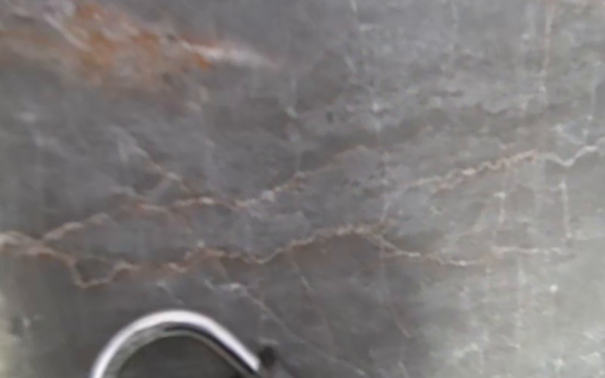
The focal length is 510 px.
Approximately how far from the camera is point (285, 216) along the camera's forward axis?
0.308 ft

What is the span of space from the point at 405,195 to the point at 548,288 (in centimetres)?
4.5

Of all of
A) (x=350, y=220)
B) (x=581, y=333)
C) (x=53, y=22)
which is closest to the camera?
(x=53, y=22)

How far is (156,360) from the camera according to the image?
9.2 centimetres

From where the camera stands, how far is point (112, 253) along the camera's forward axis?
0.09m

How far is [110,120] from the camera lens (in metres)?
0.08

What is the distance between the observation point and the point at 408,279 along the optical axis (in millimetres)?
105

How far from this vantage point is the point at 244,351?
0.314 ft

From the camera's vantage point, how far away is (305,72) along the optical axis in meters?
0.09

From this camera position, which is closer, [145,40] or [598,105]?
[145,40]

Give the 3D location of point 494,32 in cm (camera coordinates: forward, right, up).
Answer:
(9.9, 3.7, 2.7)

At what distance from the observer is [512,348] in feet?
0.38

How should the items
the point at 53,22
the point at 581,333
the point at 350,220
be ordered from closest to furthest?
the point at 53,22 → the point at 350,220 → the point at 581,333

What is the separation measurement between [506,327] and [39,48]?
4.16 inches

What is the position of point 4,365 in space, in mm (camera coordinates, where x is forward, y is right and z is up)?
(85, -50, -28)

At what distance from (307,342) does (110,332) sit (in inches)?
1.46

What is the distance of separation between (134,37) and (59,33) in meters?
0.01

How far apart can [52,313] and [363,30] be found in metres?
0.07

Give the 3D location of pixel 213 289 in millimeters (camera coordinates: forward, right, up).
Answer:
(93, -16, -17)

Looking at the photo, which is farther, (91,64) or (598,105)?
(598,105)

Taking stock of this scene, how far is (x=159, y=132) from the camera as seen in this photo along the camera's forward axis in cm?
8.5

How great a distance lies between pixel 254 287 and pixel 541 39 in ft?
0.24

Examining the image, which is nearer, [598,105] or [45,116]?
[45,116]
